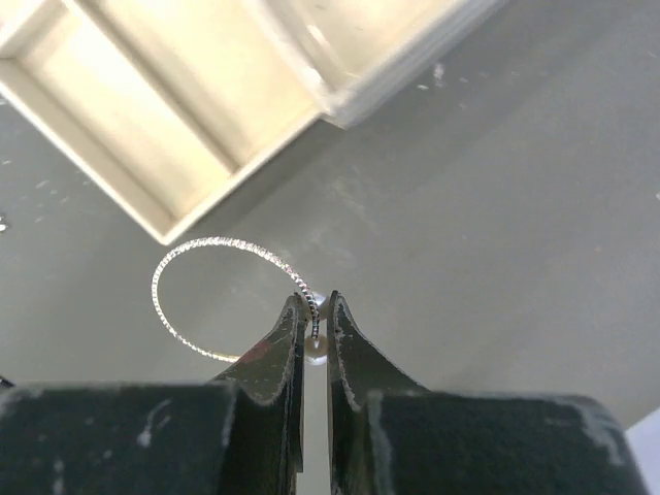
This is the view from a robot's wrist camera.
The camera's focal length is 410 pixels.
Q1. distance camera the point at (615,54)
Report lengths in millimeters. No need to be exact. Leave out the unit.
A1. 223

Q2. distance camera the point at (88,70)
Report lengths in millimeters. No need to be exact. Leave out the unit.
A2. 192

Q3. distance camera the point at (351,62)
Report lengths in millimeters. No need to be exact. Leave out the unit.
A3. 199

